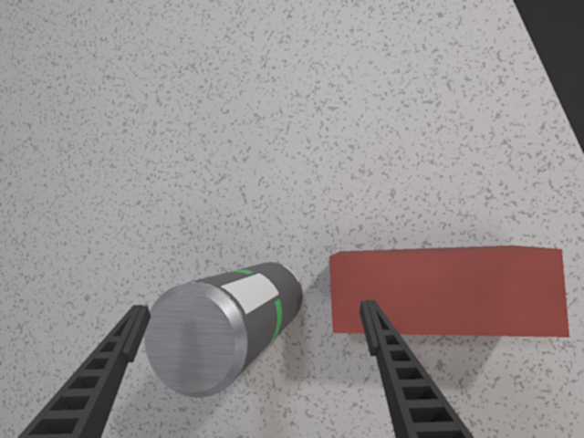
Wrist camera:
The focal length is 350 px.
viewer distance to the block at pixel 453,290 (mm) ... 197
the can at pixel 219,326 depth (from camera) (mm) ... 157
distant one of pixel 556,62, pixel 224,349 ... pixel 556,62
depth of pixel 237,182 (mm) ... 302
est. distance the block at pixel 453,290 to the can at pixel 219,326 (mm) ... 130
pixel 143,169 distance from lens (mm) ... 324
